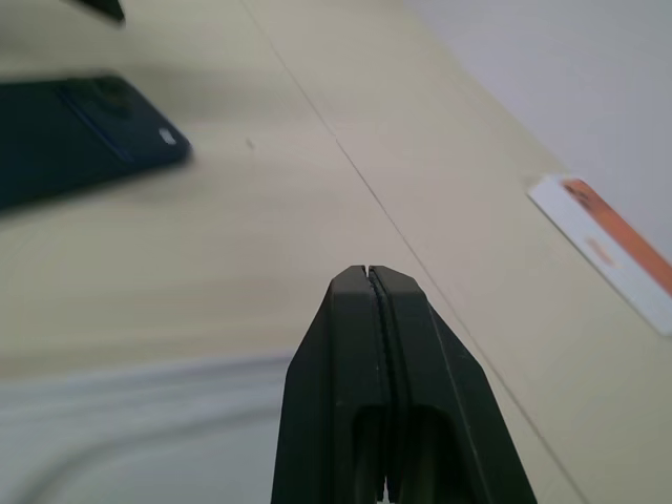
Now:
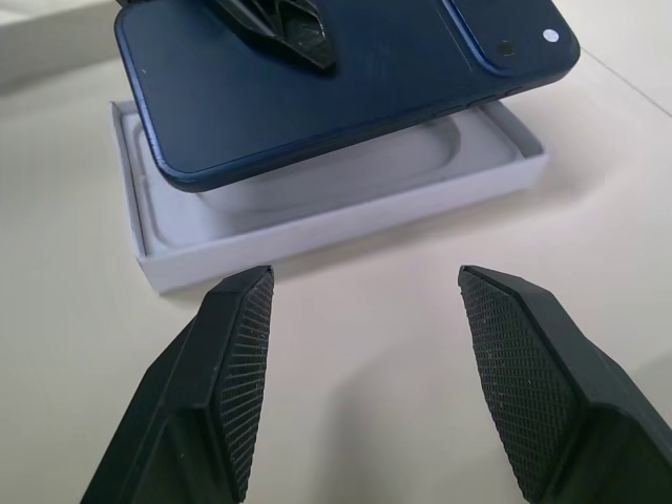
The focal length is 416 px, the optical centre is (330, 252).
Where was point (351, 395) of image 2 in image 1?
out of view
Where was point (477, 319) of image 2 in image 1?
on the gripper
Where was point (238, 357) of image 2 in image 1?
on the gripper
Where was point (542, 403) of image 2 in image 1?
on the gripper
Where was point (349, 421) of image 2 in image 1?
out of view
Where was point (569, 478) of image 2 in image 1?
on the gripper
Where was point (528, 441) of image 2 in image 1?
on the gripper
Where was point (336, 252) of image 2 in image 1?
out of view
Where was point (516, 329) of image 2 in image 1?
on the gripper
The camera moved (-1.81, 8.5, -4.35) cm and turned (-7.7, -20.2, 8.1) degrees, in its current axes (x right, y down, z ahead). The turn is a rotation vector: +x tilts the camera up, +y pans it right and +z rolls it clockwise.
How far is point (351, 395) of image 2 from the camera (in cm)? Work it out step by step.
Same point in image 1: out of view, so can't triangulate
Depth by eye ≈ 14.1 cm
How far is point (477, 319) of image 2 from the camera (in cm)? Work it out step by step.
Same point in image 1: it moves with the camera, so can't triangulate
Depth by eye ≈ 9.3 cm
